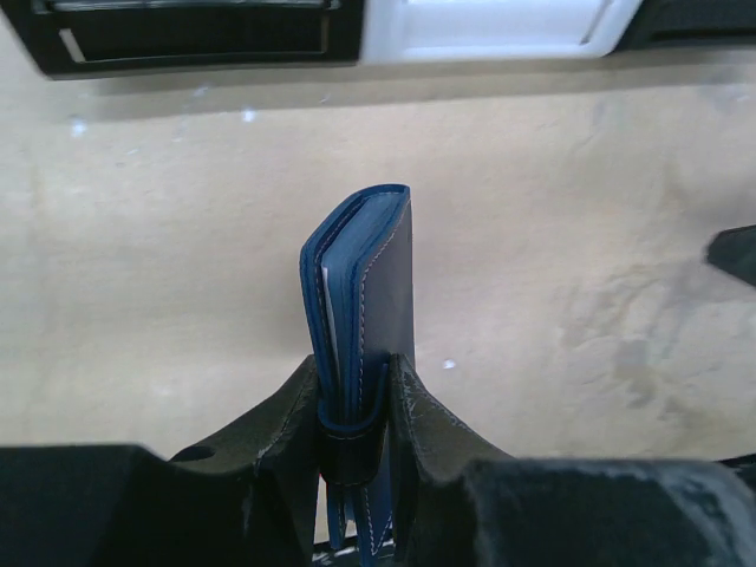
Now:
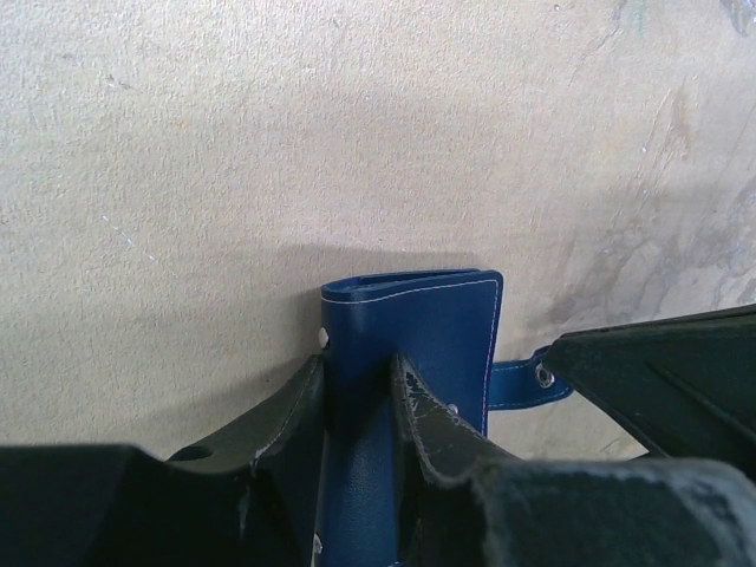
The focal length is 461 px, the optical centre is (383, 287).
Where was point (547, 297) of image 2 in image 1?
[559, 327]
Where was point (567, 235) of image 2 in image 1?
[572, 281]
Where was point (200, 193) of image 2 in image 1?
hidden
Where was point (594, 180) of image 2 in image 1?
[592, 238]
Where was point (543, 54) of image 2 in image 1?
[536, 158]
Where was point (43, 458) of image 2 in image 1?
on the gripper
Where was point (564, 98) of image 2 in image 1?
[557, 185]
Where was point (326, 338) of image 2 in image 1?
moved
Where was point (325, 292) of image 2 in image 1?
moved
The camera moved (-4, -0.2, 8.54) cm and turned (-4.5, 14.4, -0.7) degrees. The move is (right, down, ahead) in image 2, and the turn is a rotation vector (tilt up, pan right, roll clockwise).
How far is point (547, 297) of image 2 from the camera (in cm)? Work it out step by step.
In image 1: (559, 327)
Lens distortion: small
Corrected for the turn = (559, 327) rotated by (4.5, -14.4, 0.7) degrees = (435, 291)
Parallax in x = 435 - 547 = -112 px
Pixels from centre = 435 - 383 = 52 px
Depth = (focal length * move right - pixels from centre * move ahead) / parallax = (461 * (-4) - 52 * 8.54) / (-112) = (-1844 - 444.08) / (-112) = -2288.08 / (-112) = 20.4 cm
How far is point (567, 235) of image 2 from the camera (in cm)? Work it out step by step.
In image 1: (572, 281)
Lens distortion: small
Corrected for the turn = (572, 281) rotated by (4.5, -14.4, 0.7) degrees = (448, 248)
Parallax in x = 448 - 567 = -119 px
Pixels from centre = 448 - 383 = 65 px
Depth = (focal length * move right - pixels from centre * move ahead) / parallax = (461 * (-4) - 65 * 8.54) / (-119) = (-1844 - 555.1) / (-119) = -2399.1 / (-119) = 20.2 cm
